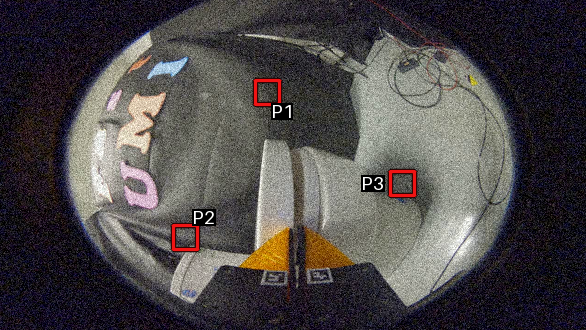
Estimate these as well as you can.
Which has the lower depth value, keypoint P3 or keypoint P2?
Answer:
keypoint P3
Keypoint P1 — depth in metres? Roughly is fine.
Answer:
0.66 m
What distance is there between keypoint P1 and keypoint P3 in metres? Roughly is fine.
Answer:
0.76 m
